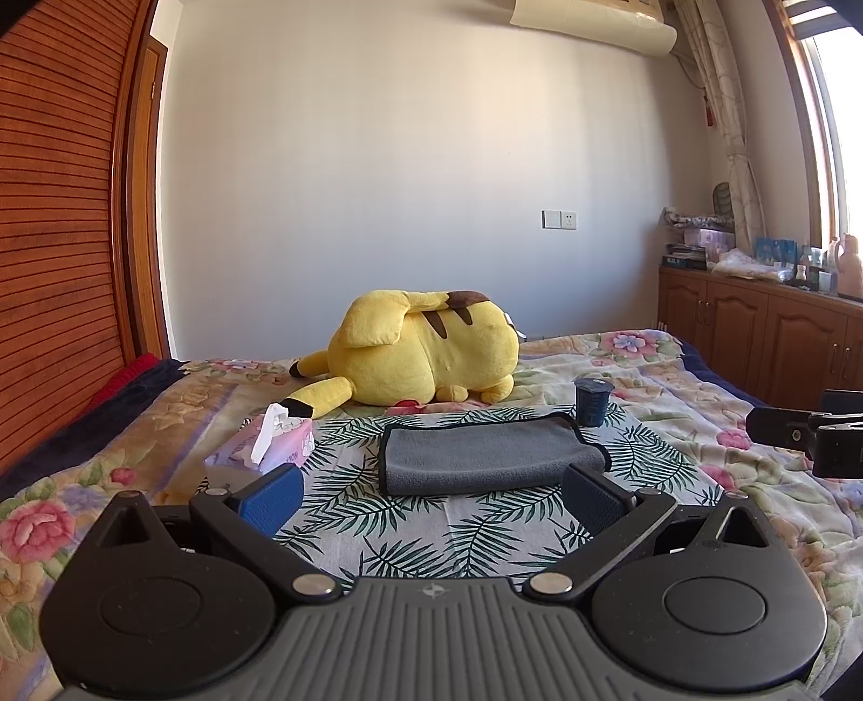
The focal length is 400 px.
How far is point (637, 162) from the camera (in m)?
1.642
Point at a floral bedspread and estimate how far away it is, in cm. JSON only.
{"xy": [673, 377], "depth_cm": 88.4}
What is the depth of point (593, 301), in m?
1.843
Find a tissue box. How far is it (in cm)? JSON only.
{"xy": [264, 448], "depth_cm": 43.6}
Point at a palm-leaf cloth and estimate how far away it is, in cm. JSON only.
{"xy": [432, 534], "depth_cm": 39.2}
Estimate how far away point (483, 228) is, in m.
1.705
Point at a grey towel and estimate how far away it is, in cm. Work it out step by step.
Location: (485, 455)
Endpoints: (377, 464), (602, 445)
Size in the image = sqrt((602 - 377)**2 + (464 - 445)**2) = 226 px
Physical size ~ 29.9 cm
Depth = focal length * physical size / size in the image = 400 * 29.9 / 226 = 52.9 cm
